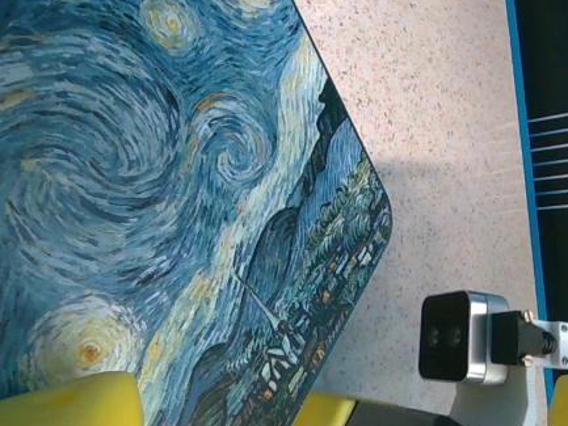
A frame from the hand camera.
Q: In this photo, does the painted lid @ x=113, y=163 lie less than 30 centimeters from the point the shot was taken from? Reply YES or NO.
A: YES.
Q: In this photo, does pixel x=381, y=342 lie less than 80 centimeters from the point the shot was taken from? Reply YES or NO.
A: YES.
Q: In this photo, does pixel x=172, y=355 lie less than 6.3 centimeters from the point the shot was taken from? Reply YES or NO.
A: NO.
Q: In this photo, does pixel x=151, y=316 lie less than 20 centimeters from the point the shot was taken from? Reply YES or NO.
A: YES.
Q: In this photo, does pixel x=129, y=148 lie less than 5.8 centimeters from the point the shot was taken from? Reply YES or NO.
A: NO.
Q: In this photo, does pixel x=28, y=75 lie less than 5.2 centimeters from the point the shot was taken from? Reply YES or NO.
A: NO.
